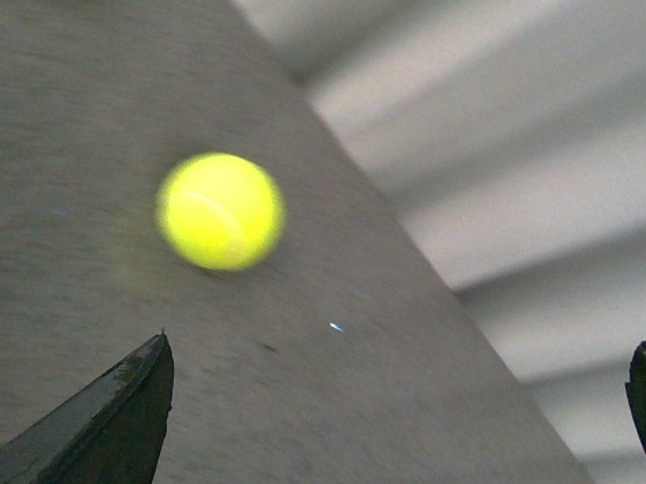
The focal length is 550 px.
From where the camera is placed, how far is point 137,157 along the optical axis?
33.7cm

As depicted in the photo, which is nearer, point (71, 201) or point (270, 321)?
point (71, 201)

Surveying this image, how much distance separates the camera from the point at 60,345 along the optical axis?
0.268 meters

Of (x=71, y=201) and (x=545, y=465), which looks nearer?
(x=71, y=201)

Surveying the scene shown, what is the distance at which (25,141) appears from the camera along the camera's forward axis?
0.951ft

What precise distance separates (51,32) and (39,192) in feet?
0.345

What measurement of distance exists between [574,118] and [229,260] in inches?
12.39

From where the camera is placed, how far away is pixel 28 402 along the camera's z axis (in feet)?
0.818

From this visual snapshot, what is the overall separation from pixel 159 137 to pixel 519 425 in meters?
0.476

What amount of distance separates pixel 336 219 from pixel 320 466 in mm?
200

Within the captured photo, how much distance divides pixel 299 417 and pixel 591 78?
0.336m

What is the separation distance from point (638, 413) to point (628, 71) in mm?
390

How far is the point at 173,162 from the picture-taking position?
35.5 cm

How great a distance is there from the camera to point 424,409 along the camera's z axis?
467mm

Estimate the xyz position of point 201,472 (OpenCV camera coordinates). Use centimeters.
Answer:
(-6.5, 12.4, 29.8)

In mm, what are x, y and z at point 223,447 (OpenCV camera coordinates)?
(-56, 117, 312)

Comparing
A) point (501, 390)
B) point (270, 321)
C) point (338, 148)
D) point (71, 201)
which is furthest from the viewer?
point (501, 390)

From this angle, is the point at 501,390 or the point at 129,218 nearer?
the point at 129,218

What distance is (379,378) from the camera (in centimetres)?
43.6

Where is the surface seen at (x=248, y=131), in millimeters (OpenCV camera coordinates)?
(-57, -85, 422)

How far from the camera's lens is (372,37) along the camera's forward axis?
46.7 centimetres

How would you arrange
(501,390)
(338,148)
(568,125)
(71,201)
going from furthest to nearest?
(501,390) → (338,148) → (568,125) → (71,201)

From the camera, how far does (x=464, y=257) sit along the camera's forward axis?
0.551 meters
